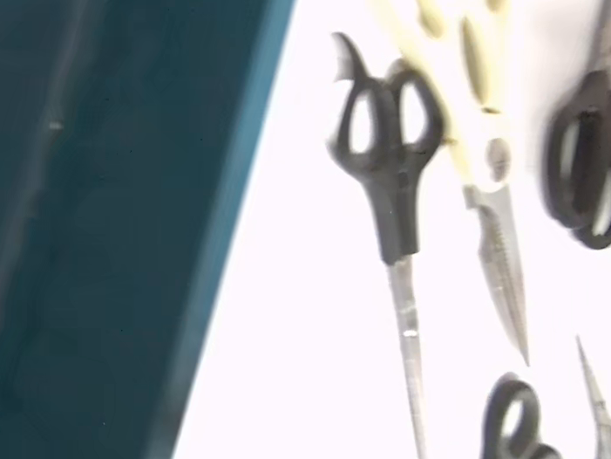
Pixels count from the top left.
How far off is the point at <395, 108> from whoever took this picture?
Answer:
0.214 meters
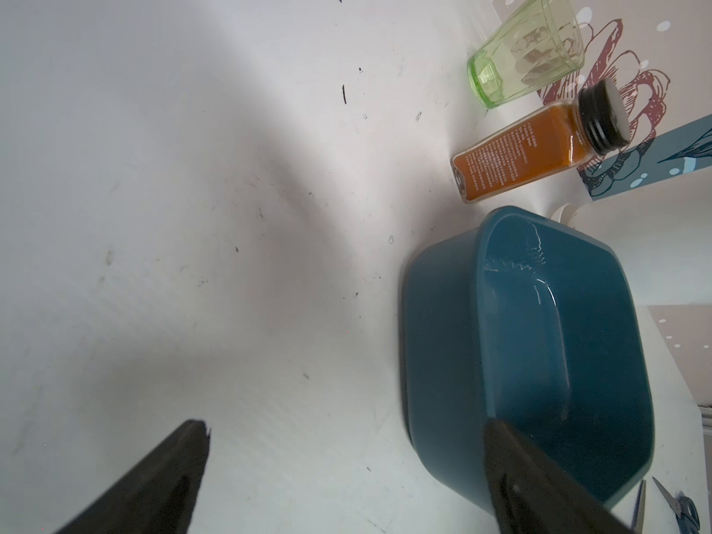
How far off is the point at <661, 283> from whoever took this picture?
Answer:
0.281 meters
